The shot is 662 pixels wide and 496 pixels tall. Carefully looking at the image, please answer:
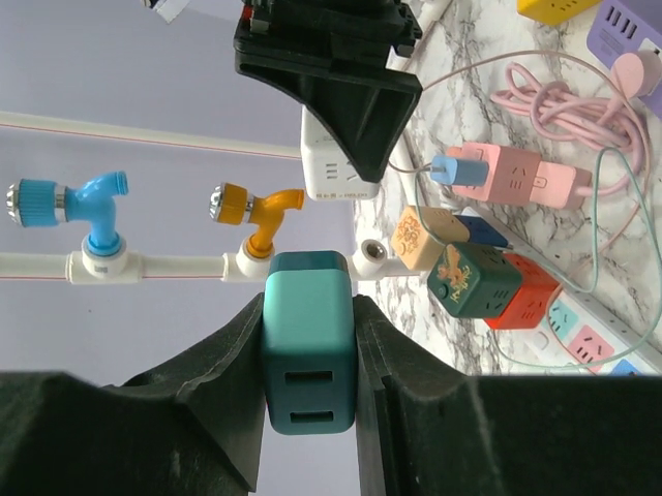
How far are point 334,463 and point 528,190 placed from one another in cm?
62.0

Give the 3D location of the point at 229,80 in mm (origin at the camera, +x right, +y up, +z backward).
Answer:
(-220, 363, -846)

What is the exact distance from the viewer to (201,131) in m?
0.80

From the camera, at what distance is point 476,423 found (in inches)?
1.47

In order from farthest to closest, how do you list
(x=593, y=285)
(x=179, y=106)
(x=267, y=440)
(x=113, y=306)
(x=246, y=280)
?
(x=179, y=106) → (x=267, y=440) → (x=113, y=306) → (x=246, y=280) → (x=593, y=285)

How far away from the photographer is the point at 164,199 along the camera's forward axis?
0.74 m

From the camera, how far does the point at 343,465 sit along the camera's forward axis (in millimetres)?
784

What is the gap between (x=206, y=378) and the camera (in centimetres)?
7.3

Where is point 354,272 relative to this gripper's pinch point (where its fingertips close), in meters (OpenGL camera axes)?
(0.033, -0.006, -0.372)

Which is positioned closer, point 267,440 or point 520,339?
point 520,339

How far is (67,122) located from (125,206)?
0.17 m

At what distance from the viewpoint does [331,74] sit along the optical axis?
8.18 inches

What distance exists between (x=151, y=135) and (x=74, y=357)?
0.40 m

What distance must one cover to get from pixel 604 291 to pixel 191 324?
61.7cm

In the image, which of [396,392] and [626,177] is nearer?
[396,392]

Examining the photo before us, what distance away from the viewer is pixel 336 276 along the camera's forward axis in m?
0.12

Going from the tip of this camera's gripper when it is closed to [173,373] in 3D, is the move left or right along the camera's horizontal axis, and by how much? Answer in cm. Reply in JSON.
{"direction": "left", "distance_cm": 2.4}

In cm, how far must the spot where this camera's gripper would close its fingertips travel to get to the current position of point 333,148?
15.4

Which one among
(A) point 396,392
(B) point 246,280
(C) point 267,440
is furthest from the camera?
(C) point 267,440

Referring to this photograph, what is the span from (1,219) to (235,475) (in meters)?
0.75

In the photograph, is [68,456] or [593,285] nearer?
[68,456]

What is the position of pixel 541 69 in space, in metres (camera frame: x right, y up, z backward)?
(0.240, 0.212, -0.464)

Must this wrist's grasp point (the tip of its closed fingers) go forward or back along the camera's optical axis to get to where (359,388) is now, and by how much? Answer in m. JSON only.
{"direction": "back", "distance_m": 0.041}

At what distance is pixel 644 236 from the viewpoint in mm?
360

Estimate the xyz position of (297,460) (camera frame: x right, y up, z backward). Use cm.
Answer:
(-6.8, -38.5, -74.7)

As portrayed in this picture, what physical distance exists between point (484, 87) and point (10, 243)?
0.75 m

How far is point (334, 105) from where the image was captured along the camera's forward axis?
0.773ft
